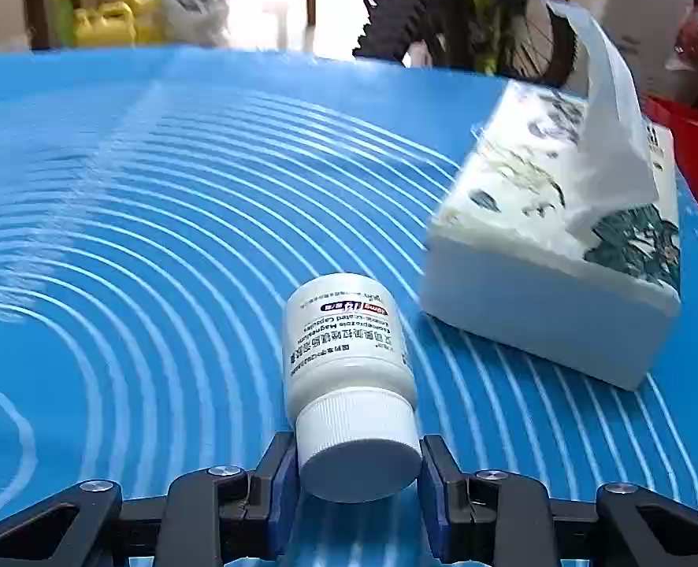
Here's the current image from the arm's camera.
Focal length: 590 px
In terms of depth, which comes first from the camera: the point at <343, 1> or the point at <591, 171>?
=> point at <591, 171>
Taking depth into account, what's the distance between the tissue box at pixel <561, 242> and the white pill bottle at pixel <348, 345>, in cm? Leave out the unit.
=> 8.7
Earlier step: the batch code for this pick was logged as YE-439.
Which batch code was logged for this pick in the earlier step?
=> The batch code logged was YE-439.
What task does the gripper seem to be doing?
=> Grasping a white pill bottle
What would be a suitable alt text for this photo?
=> A black gripper closes around a white pill bottle on a blue tabletop, with a tissue box nearby.
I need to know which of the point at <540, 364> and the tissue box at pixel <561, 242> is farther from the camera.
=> point at <540, 364>
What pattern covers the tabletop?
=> The tabletop has repeating curved white lines, like ripples, on a blue background.
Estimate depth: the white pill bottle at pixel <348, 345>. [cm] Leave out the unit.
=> 13.8
